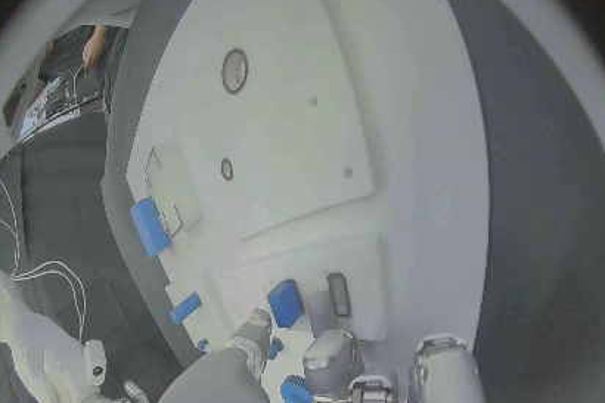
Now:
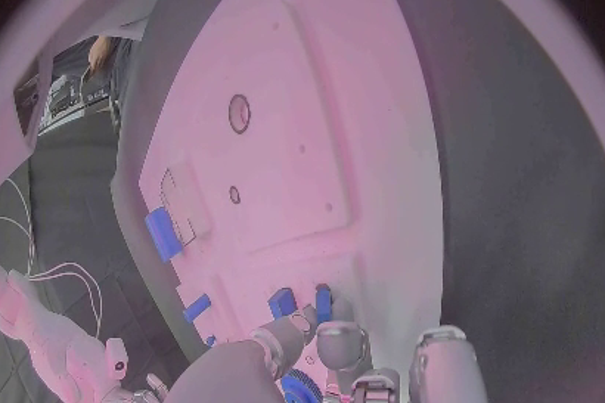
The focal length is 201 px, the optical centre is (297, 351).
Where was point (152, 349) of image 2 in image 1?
[145, 353]
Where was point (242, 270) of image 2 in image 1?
[236, 262]
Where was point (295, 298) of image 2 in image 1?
[300, 292]
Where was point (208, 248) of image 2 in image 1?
[198, 239]
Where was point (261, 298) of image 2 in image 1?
[259, 294]
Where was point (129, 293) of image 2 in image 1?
[120, 295]
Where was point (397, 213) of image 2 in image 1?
[434, 182]
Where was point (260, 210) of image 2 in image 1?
[258, 184]
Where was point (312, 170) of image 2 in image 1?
[325, 127]
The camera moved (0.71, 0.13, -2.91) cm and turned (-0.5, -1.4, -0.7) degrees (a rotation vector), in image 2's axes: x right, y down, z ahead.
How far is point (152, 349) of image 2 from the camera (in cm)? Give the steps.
Same point in image 1: (145, 353)
Lens distortion: too large to triangulate
Depth ≈ 101.4 cm
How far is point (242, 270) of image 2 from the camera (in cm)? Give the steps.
Same point in image 1: (236, 262)
Lens distortion: too large to triangulate
Depth ≈ 19.5 cm
